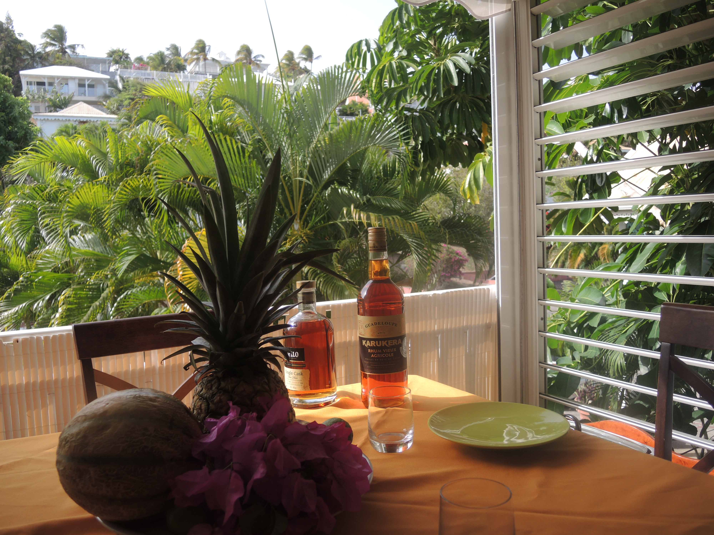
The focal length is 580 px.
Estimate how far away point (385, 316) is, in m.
0.976
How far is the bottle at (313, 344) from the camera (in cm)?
104.2
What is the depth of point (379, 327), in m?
0.976
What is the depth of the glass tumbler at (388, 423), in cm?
81.2
